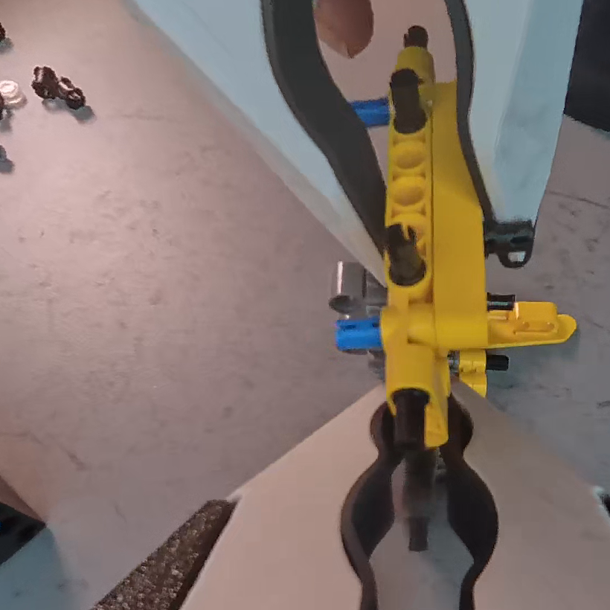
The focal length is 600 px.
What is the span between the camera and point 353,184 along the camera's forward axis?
0.337 feet

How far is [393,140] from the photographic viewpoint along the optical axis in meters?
0.114

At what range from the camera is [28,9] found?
0.291m

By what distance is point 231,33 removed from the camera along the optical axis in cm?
9.7

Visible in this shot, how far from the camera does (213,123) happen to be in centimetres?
25.0

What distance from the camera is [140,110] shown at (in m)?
0.256

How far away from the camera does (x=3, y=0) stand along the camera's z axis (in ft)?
0.968

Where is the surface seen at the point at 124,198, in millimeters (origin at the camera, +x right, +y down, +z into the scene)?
(-56, -30, 232)

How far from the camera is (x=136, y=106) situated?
10.13 inches

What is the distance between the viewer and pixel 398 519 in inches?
6.13
